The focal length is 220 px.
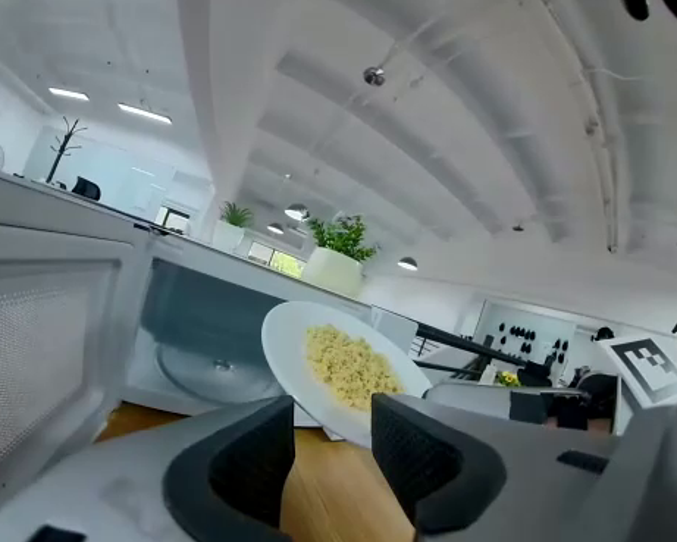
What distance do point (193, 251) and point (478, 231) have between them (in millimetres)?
5738

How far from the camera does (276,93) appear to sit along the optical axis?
2.846m

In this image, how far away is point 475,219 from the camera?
435.4cm

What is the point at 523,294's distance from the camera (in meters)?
3.751

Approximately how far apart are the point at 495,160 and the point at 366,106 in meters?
1.971

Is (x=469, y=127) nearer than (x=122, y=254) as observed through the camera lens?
No

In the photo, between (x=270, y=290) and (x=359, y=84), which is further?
(x=359, y=84)

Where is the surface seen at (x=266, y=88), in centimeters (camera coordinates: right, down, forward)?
(-102.9, -272.4, 272.3)

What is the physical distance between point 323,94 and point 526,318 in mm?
6294

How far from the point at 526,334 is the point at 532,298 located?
1513 millimetres

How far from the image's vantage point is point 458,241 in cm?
539.9

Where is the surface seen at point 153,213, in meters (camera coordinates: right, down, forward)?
(-3.758, -1.239, 3.696)

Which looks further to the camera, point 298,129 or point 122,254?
point 298,129

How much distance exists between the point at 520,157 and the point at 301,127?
3410mm

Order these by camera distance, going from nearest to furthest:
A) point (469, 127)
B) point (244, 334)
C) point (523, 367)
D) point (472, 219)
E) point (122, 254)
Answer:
point (122, 254), point (244, 334), point (523, 367), point (469, 127), point (472, 219)

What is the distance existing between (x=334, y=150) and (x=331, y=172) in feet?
2.024

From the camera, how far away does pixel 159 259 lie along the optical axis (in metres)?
0.225

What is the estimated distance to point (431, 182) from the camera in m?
3.885

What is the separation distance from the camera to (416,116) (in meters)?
2.616

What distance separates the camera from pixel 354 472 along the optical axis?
0.859 ft

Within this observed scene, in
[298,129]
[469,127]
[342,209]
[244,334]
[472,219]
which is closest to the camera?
[244,334]

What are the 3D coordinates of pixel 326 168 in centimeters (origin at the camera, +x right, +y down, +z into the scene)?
(-23.1, -214.4, 443.0)

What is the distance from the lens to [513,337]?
4.684 metres
